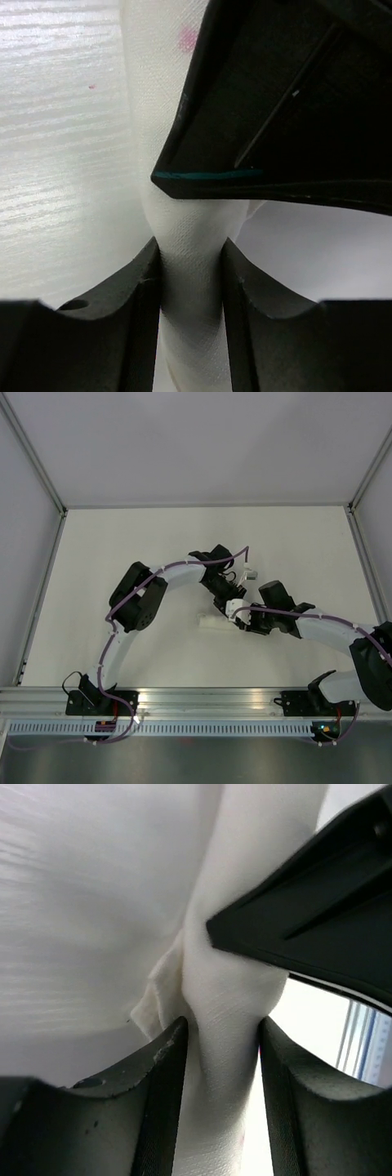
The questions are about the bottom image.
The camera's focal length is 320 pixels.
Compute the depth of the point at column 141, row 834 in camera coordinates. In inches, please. 4.7 inches
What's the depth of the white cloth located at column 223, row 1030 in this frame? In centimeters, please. 13.0 centimeters
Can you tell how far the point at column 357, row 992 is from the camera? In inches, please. 3.7 inches
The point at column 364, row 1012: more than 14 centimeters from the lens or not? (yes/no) yes
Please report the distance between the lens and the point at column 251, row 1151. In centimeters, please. 21.6 centimeters
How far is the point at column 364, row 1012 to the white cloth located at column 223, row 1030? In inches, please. 9.6 inches
